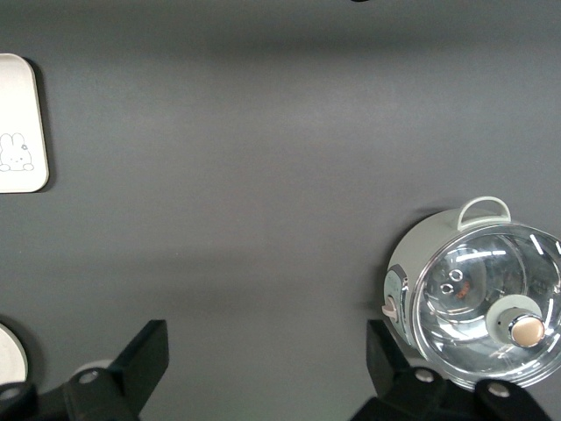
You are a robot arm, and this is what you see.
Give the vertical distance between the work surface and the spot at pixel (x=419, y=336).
0.122m

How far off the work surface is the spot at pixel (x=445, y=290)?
0.099m

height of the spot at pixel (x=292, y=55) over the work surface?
0.000m

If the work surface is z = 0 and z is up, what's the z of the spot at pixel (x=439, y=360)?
0.128m

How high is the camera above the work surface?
0.570m

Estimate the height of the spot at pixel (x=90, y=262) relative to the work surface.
0.000m

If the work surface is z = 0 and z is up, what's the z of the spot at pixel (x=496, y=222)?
0.103m

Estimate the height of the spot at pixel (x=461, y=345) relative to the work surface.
0.109m

